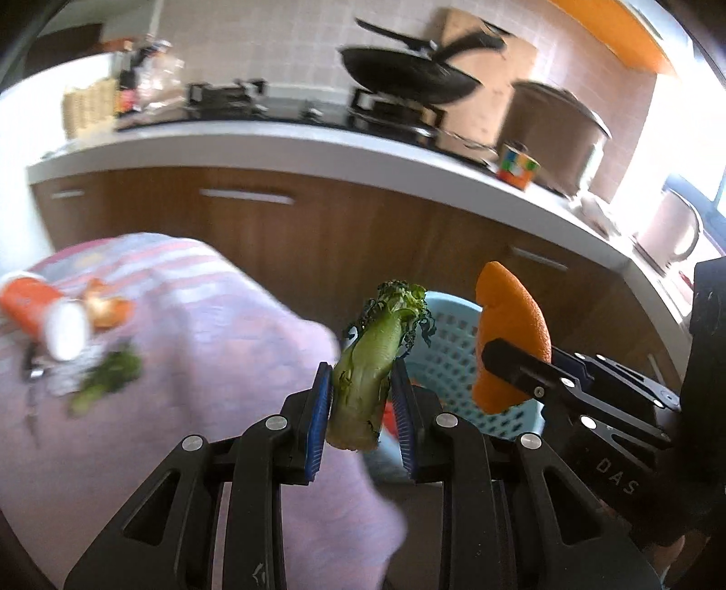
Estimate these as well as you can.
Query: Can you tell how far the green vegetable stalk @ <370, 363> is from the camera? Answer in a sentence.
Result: Along the camera's viewing axis, the green vegetable stalk @ <370, 363> is 4.4in out.
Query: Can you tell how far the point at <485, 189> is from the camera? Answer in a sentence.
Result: Along the camera's viewing axis, the point at <485, 189> is 13.1in out.
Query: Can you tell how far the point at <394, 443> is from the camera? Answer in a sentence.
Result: Along the camera's viewing axis, the point at <394, 443> is 9.2in out.
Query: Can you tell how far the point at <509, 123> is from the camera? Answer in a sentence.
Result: Along the camera's viewing axis, the point at <509, 123> is 19.2in out.
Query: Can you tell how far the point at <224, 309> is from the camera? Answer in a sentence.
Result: Along the camera's viewing axis, the point at <224, 309> is 9.3in out.
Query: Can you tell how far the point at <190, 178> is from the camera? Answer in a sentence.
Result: Along the camera's viewing axis, the point at <190, 178> is 13.1in out.
